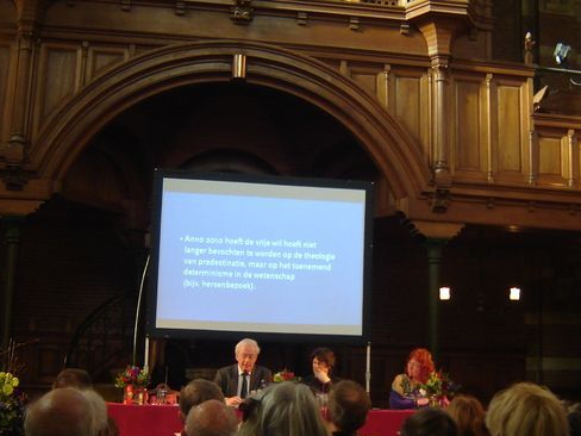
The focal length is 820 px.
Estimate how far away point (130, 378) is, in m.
8.070
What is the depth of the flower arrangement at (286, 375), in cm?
784.4
